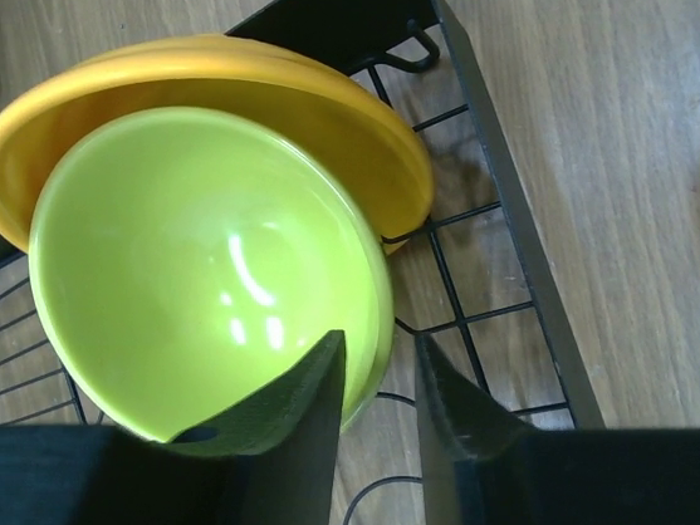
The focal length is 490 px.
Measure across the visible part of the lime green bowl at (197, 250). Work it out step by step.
Physical span ≈ 9.8 cm
Edges: (33, 287), (381, 253)
Apparent span = √((381 - 33)² + (287 - 253)²) = 350 px
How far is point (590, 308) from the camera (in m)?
0.182
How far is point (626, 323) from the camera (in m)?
0.177
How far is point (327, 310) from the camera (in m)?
0.150
